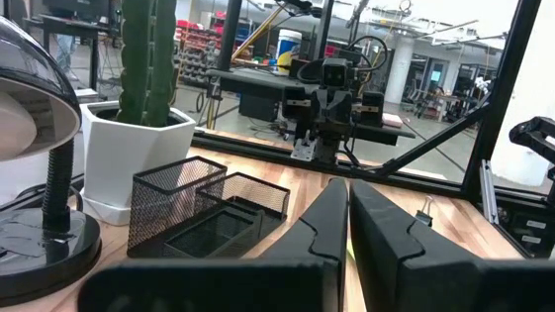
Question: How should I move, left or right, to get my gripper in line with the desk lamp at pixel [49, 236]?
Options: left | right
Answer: left

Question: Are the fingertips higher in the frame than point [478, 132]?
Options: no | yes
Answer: no

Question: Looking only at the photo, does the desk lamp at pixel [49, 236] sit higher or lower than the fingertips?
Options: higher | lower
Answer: lower

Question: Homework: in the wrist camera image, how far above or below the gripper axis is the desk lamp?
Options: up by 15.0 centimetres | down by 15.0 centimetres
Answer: down by 15.0 centimetres

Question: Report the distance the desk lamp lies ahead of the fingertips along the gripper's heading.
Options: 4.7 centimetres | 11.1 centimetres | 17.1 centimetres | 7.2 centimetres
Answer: 17.1 centimetres

